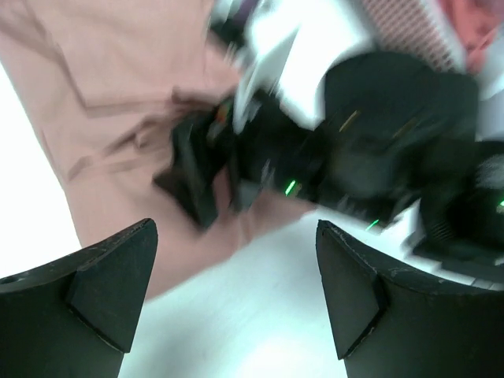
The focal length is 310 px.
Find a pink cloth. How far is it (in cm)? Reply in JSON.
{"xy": [93, 66], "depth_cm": 29.2}
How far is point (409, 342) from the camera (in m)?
0.063
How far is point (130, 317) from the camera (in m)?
0.116
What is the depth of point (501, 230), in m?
0.160
